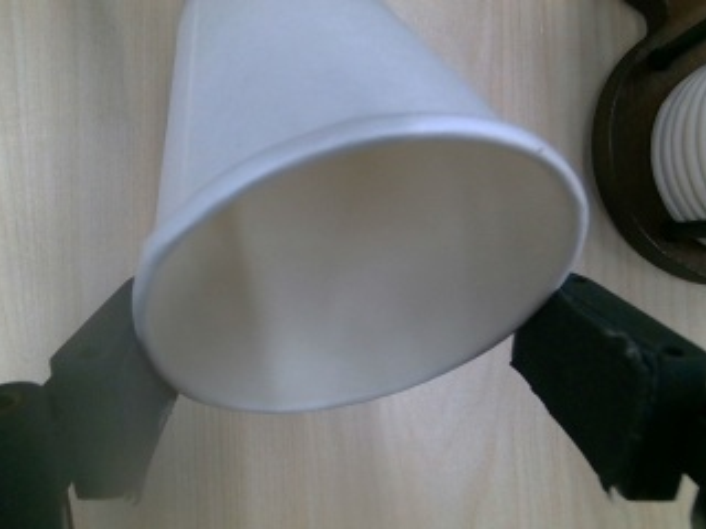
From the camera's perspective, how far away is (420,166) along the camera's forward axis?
0.285ft

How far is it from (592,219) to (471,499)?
117 millimetres

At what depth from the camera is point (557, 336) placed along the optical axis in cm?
8.8

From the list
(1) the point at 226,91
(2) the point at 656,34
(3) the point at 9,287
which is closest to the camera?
(1) the point at 226,91

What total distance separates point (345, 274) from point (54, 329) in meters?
0.130

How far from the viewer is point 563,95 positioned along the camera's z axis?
196 millimetres

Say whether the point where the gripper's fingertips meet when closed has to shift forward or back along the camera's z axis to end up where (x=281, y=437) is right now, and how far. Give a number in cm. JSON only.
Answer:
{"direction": "forward", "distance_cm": 6.2}

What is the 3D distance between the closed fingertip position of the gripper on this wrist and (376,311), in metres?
0.019

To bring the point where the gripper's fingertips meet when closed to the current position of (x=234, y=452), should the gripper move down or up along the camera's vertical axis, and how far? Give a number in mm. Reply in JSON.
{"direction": "down", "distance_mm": 61}

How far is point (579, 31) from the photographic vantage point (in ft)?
0.650

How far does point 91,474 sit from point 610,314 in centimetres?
8.3

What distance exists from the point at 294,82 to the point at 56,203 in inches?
5.81

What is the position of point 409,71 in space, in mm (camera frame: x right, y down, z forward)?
(7, -25, 64)

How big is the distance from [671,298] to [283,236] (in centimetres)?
17.5

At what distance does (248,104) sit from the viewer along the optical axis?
2.35 inches

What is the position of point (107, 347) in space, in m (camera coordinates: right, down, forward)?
(-0.035, 0.012, 0.064)

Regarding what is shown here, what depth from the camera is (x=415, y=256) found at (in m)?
0.092

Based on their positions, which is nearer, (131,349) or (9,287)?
(131,349)

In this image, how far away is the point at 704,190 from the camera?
0.555 feet

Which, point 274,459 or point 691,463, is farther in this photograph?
point 274,459

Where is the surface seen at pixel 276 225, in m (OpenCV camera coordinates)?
(-0.015, -0.007, 0.091)

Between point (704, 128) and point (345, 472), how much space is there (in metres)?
0.169

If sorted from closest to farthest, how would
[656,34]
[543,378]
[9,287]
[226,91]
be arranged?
1. [226,91]
2. [543,378]
3. [9,287]
4. [656,34]

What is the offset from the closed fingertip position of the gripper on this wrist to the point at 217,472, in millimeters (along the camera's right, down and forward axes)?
(-48, 68, 59)

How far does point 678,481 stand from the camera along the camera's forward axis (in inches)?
2.95

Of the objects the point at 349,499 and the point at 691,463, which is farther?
the point at 349,499

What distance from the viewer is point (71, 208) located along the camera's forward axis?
167 mm
